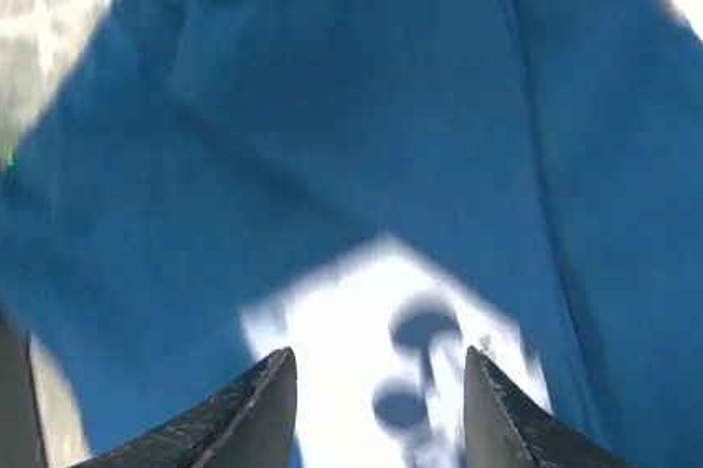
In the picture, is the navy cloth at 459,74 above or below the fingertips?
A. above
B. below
A. above
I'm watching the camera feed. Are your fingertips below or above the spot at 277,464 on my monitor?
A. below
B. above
B. above
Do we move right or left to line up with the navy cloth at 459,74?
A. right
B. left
A. right
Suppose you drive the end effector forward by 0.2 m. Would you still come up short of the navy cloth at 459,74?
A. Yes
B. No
B. No
